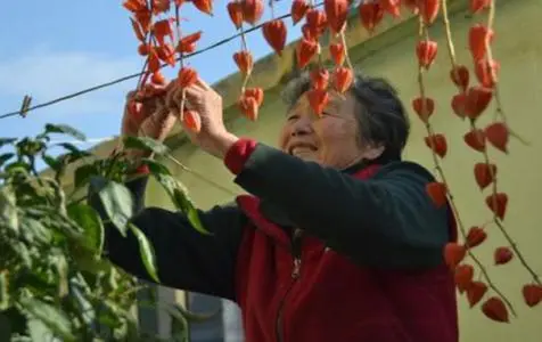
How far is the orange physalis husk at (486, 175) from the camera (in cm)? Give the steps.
Edge pixels: (483, 162), (483, 189)
Physical size ≈ 3.5 cm
Size in pixels = 189 − 162 = 27 px
Focal length ≈ 1900 px
Depth = focal length × physical size ÷ size in pixels = 1900 × 3.5 ÷ 27 = 246.3 cm
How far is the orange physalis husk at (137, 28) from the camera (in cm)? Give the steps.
Edge pixels: (132, 18), (143, 41)
Physical size ≈ 3.7 cm
Size in pixels = √((143 − 132)² + (41 − 18)²) = 25 px
Depth = focal length × physical size ÷ size in pixels = 1900 × 3.7 ÷ 25 = 281.2 cm
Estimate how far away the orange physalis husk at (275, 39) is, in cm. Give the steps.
Edge pixels: (278, 19), (278, 54)
Physical size ≈ 5.0 cm
Size in pixels = 54 − 19 = 35 px
Depth = focal length × physical size ÷ size in pixels = 1900 × 5.0 ÷ 35 = 271.4 cm
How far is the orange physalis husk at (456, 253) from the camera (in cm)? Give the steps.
Edge pixels: (454, 242), (454, 268)
Physical size ≈ 3.4 cm
Size in pixels = 268 − 242 = 26 px
Depth = focal length × physical size ÷ size in pixels = 1900 × 3.4 ÷ 26 = 248.5 cm
